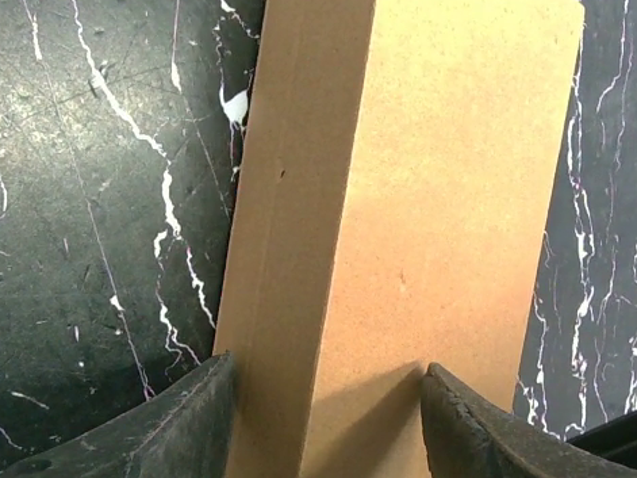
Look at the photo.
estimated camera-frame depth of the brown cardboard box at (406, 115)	0.132 m
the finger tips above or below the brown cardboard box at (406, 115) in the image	below
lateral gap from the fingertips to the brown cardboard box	0.020 m to the right
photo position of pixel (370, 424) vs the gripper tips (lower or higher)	lower
